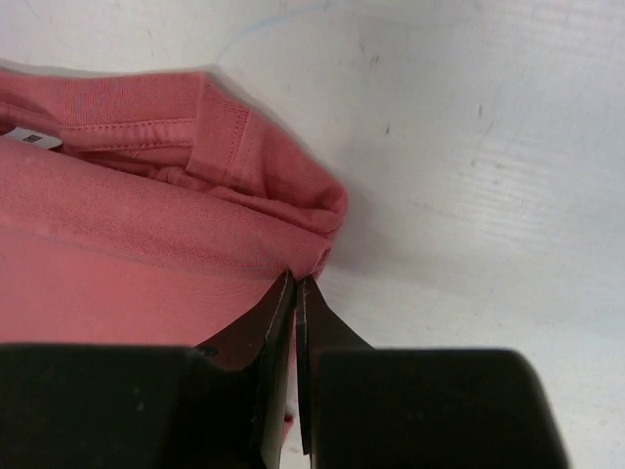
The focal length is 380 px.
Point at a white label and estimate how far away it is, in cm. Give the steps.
Location: (26, 136)
Endpoints: (10, 131), (58, 145)
Span in pixels = sqrt((58 - 10)^2 + (145 - 131)^2) = 50 px
Real span: about 2.1 cm
Distance = focal length * real span / span in pixels = 380 * 2.1 / 50 = 16.0 cm
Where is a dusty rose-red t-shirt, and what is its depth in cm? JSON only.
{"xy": [148, 230], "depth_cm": 14.8}
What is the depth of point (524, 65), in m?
0.116
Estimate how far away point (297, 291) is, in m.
0.129
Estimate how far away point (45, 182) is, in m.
0.147
